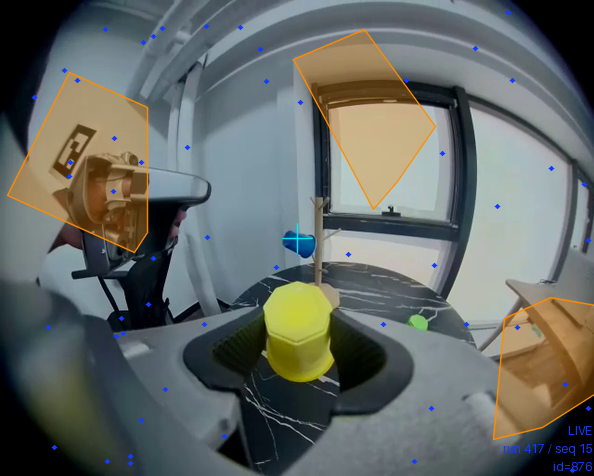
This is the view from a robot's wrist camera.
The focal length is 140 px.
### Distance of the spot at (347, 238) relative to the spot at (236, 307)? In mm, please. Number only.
773

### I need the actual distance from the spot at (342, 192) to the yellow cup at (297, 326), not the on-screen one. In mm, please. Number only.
914

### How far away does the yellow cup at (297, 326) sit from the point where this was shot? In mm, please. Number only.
94

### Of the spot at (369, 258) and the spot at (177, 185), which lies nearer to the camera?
spot at (177, 185)

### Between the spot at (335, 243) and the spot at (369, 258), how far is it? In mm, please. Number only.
261

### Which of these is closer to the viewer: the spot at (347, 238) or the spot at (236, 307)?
spot at (236, 307)

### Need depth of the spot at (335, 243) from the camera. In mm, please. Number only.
971

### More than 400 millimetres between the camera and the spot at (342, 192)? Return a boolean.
True

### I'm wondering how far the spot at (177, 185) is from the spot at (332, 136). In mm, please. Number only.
965

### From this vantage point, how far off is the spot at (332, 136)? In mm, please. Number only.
777

